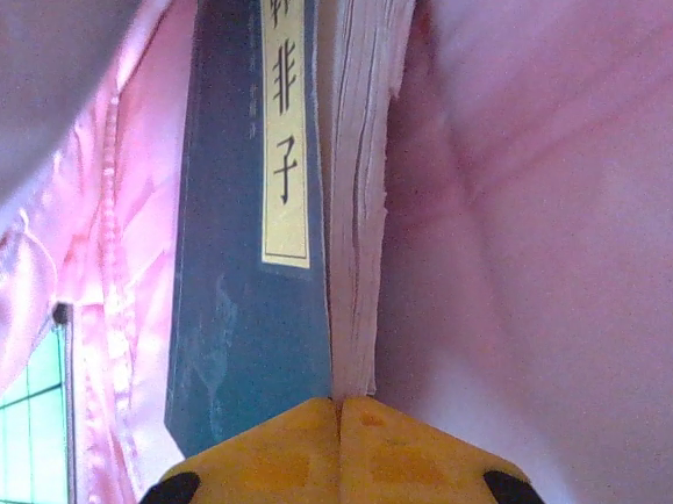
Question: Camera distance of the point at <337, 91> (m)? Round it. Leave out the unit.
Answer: 0.11

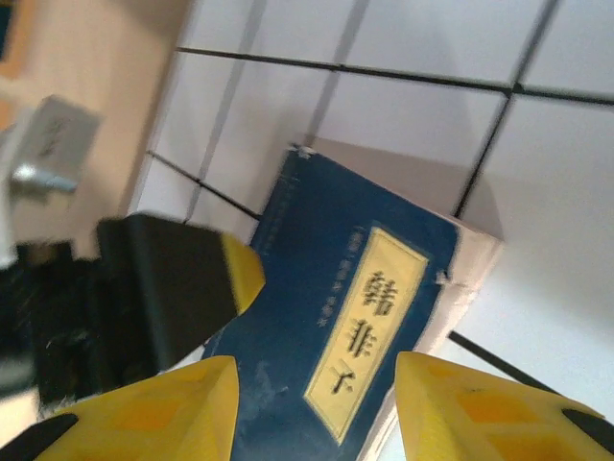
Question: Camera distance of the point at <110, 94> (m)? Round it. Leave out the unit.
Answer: 0.39

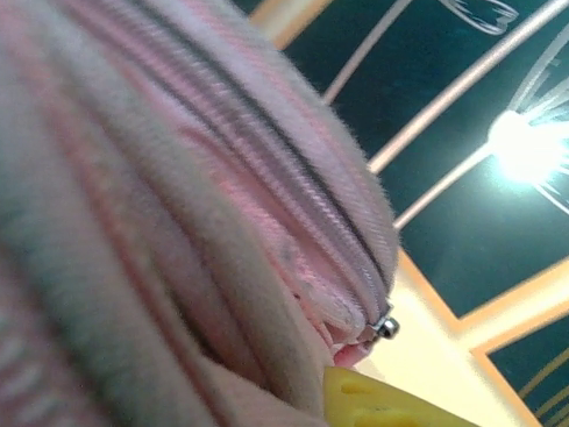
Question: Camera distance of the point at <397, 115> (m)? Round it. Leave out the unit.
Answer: 0.41

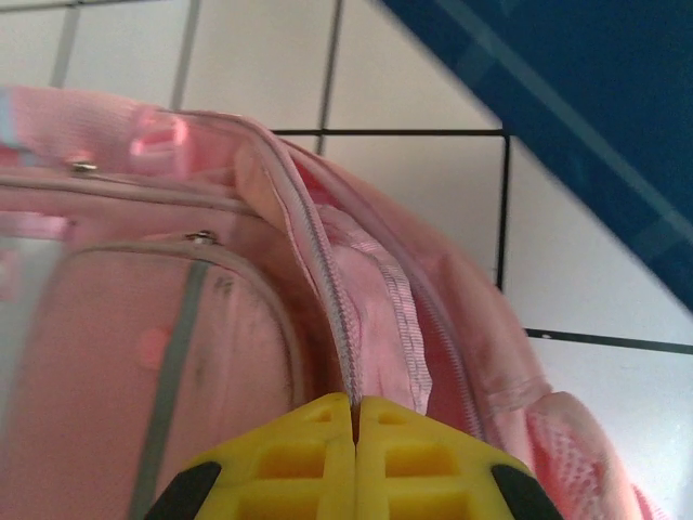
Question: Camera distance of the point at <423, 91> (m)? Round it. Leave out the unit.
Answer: 0.23

